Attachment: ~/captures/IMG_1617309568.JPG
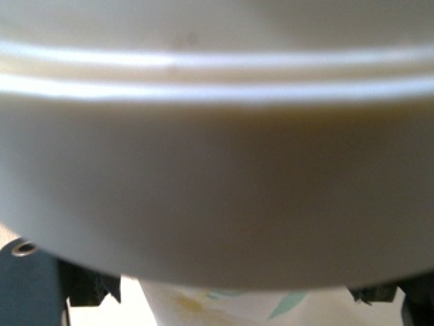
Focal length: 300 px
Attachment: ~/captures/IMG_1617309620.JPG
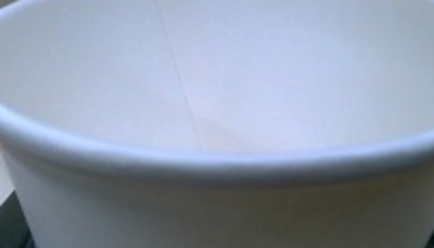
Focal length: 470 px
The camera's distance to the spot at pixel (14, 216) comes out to 3 inches.
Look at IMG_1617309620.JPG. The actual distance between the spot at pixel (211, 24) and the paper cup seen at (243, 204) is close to 2 inches.
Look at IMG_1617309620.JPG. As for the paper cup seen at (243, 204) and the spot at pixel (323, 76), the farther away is the spot at pixel (323, 76).
